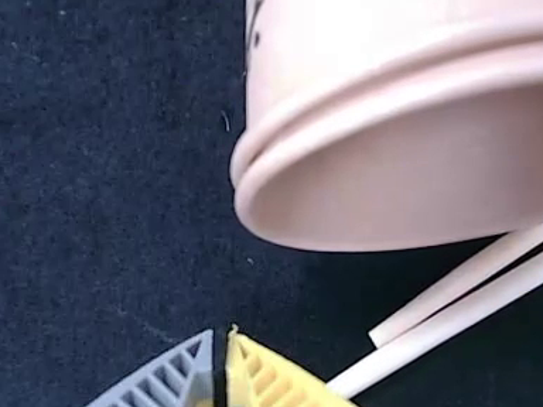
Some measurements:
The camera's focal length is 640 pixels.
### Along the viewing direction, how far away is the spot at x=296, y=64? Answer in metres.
About 0.098 m from the camera.

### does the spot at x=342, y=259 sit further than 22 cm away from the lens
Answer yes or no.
no

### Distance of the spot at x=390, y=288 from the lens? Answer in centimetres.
I'd estimate 14.2 cm.

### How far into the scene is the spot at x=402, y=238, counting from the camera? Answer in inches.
It's about 5.3 in away.

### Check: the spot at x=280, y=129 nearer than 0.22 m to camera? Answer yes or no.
yes

